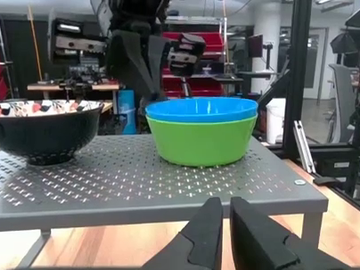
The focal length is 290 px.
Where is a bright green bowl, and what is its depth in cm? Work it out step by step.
Pixel: (200, 141)
Edges: (155, 142), (248, 140)
Size in pixels = sqrt((248 - 155)^2 + (142 - 140)^2) = 93 px
Actual size ≈ 9.4 cm
Depth = focal length * actual size / size in pixels = 290 * 9.4 / 93 = 29.3 cm
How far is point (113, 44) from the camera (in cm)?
30.9
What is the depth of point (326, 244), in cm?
42.1
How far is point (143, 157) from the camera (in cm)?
31.6
